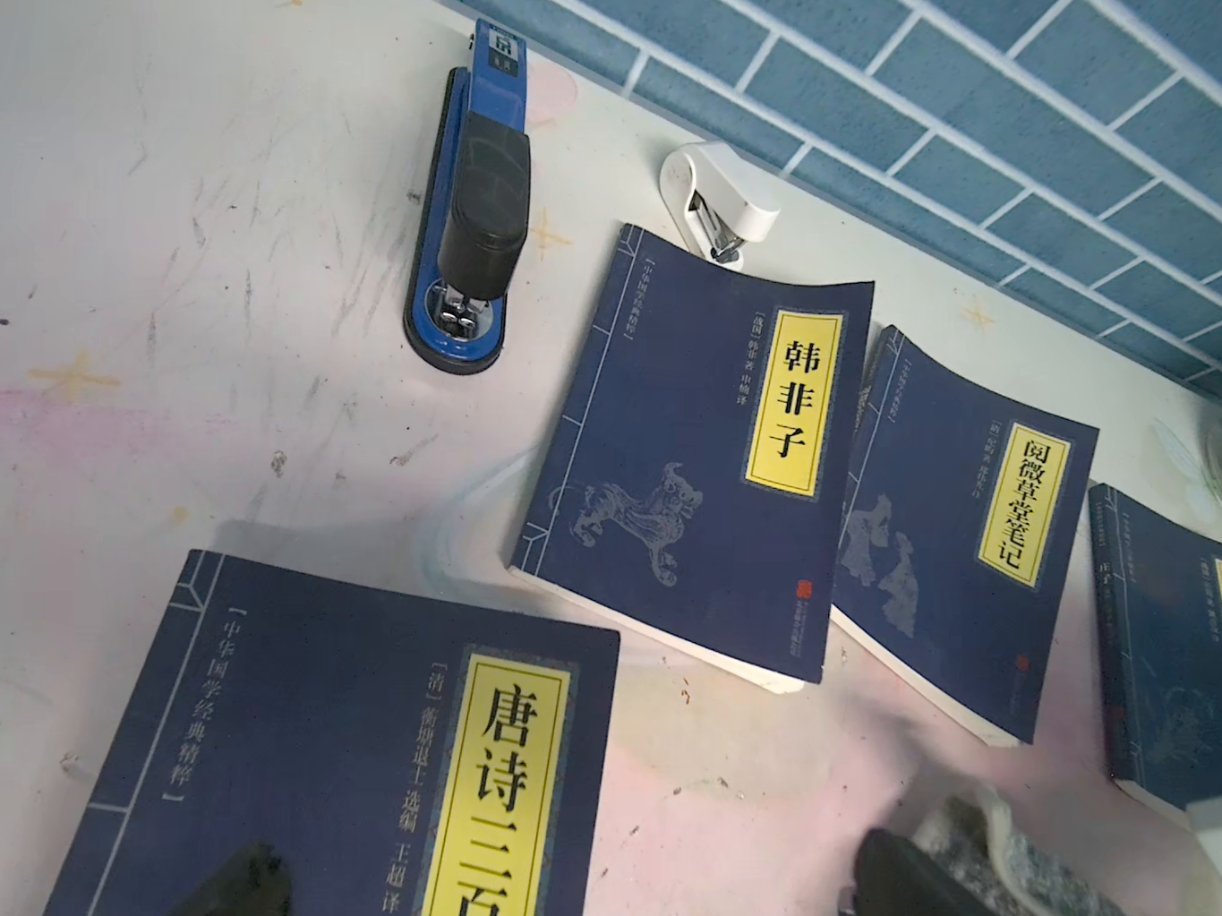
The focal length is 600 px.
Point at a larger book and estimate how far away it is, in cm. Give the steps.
Pixel: (336, 829)
Edges: (99, 776), (590, 850)
Size in the image = sqrt((590 - 99)^2 + (850 - 776)^2) = 497 px
Actual size ≈ 12.7 cm
Depth = focal length * actual size / size in the image = 600 * 12.7 / 497 = 15.3 cm
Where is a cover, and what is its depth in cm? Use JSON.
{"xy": [969, 466], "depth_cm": 32.9}
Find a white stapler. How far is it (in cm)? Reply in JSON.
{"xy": [718, 194], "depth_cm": 29.9}
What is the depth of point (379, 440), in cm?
22.6
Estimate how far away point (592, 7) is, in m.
0.339
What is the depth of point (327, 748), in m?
0.169
